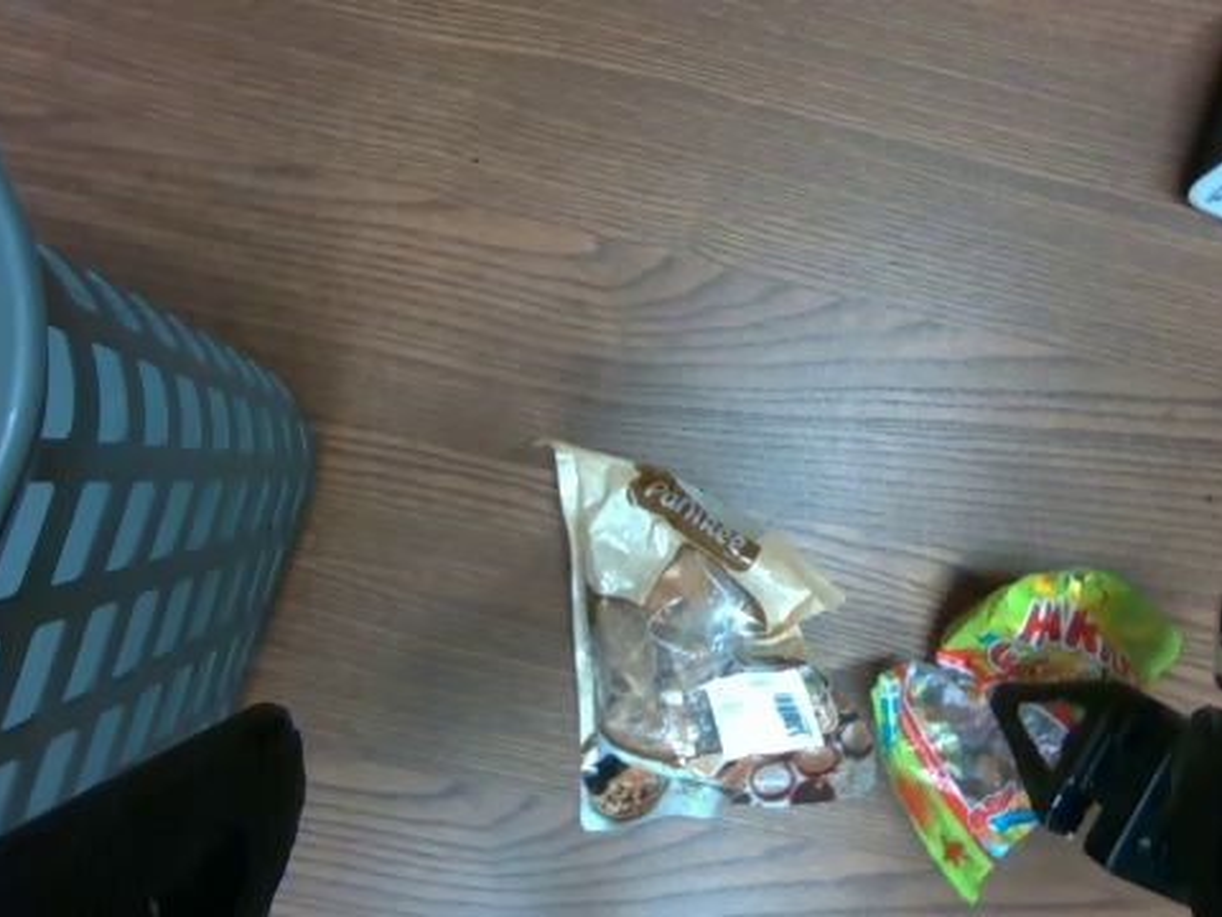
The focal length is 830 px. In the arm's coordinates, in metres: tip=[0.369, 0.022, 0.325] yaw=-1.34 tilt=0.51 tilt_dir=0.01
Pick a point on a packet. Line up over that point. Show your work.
Packet: at (719, 727)
Spot straight below the gripper: (647, 554)
Gap right in the image ≈ 0.034 m
Gap up in the image ≈ -0.080 m
Image right, in the arm's axes = (cos(yaw), sin(yaw)) = (cos(-1.34), sin(-1.34)) = (0.229, -0.973)
Image up, in the arm's axes = (-sin(yaw), cos(yaw)) = (0.973, 0.229)
Move = gap right · image right + gap up · image up = 0.034 · (0.229, -0.973) + (-0.080) · (0.973, 0.229) = (-0.070, -0.051) m
New position = tip + move = (0.369, 0.022) + (-0.070, -0.051) = (0.299, -0.029) m
Length of the move = √((-0.070)² + (-0.051)²) = 0.087 m
Lined up already (within 0.02 m)? 0.087 ≥ 0.02, so no
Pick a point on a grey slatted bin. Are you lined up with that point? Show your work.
Grey slatted bin: at (108, 441)
Spot straight below the gripper: (647, 554)
Gap right in the image ≈ -0.144 m
Gap up in the image ≈ 0.042 m
Image right, in the arm's axes = (cos(yaw), sin(yaw)) = (cos(-1.34), sin(-1.34)) = (0.229, -0.973)
Image up, in the arm's axes = (-sin(yaw), cos(yaw)) = (0.973, 0.229)
Move = gap right · image right + gap up · image up = -0.144 · (0.229, -0.973) + 0.042 · (0.973, 0.229) = (0.008, 0.150) m
New position = tip + move = (0.369, 0.022) + (0.008, 0.150) = (0.377, 0.172) m
Length of the move = √(0.008² + 0.150²) = 0.150 m
Lined up (within 0.02 m)? 0.150 ≥ 0.02, so no
